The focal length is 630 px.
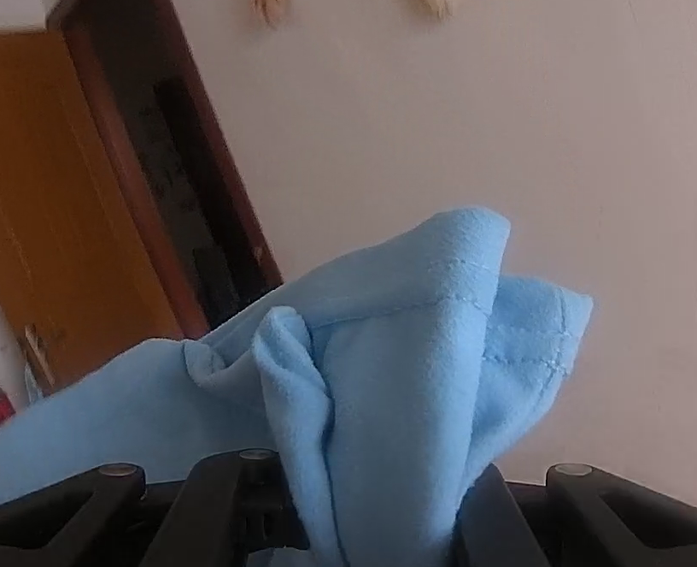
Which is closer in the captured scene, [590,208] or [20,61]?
[590,208]

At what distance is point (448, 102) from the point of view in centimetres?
114.1

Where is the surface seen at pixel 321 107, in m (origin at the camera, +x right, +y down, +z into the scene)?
(-0.059, -0.384, 1.345)

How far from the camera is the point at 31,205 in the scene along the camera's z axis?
190.5cm

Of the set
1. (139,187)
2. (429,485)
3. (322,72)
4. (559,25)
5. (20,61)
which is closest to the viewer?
(429,485)

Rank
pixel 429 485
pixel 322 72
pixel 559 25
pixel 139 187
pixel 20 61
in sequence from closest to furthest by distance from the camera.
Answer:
pixel 429 485
pixel 559 25
pixel 322 72
pixel 20 61
pixel 139 187

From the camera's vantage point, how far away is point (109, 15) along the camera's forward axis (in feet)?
6.184

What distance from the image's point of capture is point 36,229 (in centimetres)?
191.9

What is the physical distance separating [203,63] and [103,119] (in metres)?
0.742

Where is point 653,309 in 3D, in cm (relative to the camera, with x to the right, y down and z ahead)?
(57.6, 5.0, 109.6)

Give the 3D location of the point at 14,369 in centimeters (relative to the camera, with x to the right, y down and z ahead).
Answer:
(-118.1, 30.5, 200.0)

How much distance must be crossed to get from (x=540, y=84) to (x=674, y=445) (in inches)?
32.71

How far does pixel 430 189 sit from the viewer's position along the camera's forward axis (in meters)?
1.271

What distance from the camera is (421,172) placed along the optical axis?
1.261 meters

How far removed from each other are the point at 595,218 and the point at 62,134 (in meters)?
1.739

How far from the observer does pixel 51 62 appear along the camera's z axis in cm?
194.6

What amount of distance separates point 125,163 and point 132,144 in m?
0.076

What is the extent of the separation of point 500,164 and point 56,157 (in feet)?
5.044

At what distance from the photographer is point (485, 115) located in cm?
110.8

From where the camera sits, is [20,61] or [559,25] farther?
[20,61]

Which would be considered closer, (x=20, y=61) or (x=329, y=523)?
(x=329, y=523)

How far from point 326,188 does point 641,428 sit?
0.902m

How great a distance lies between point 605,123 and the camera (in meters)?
0.967
